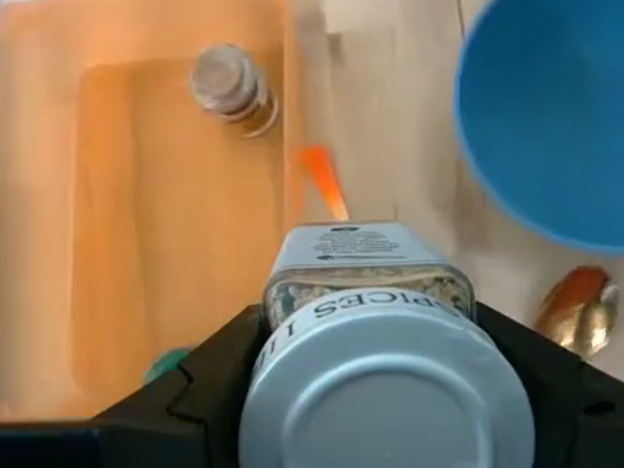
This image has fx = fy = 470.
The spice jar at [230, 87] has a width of 0.038 m.
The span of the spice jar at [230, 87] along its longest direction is 0.061 m.
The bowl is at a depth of 0.265 m.
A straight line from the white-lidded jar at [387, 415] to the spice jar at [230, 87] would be 0.231 m long.
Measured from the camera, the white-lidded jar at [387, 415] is 0.067 m away.
